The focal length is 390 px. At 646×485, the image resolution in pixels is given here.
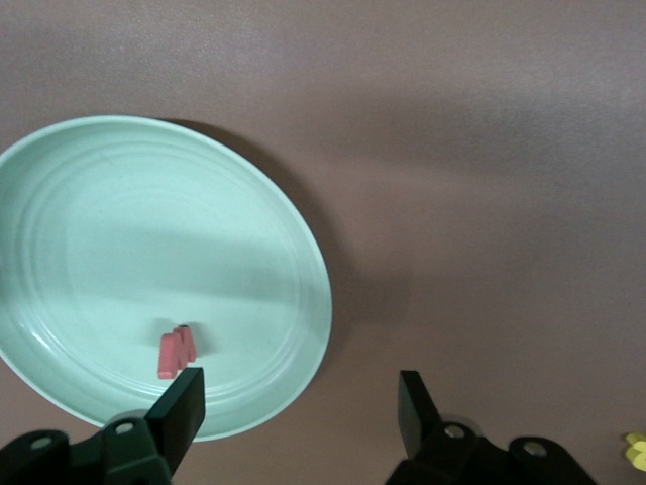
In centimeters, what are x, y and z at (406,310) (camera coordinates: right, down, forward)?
(5.0, 3.9, 24.2)

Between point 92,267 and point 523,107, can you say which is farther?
point 92,267

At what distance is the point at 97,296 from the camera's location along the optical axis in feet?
0.776

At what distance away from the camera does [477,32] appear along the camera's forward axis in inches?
7.32

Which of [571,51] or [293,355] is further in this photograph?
[293,355]

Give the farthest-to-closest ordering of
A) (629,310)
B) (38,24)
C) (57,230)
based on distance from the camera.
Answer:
1. (629,310)
2. (57,230)
3. (38,24)

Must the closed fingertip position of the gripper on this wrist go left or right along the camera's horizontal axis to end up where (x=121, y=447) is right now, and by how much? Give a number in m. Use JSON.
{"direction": "left", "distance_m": 0.042}

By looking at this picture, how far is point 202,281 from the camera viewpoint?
23.1cm

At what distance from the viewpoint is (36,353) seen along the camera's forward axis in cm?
23.7

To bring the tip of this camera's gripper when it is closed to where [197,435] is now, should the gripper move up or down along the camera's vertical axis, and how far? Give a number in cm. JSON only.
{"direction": "down", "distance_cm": 5.8}

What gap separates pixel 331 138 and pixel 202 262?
0.102 metres

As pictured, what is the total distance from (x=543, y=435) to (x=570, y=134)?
21.3 centimetres

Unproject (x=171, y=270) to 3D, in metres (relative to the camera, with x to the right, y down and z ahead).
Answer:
(-0.091, 0.014, 0.229)

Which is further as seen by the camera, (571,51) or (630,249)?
(630,249)

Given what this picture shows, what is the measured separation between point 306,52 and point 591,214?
18.0cm

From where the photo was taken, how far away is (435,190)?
21.4 cm

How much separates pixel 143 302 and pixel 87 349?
5.4 centimetres

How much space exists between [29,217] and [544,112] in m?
0.280

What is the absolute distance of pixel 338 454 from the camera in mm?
289

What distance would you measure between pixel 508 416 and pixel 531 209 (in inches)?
6.01

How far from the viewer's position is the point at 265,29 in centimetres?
18.6

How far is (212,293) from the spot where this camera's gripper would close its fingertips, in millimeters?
97

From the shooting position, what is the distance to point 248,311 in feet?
0.779

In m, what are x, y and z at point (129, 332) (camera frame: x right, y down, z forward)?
(-0.124, 0.054, 0.245)

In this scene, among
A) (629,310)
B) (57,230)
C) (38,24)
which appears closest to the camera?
(38,24)

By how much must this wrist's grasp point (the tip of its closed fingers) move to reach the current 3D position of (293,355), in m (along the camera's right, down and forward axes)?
(-0.010, 0.003, 0.072)

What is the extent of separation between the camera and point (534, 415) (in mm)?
275
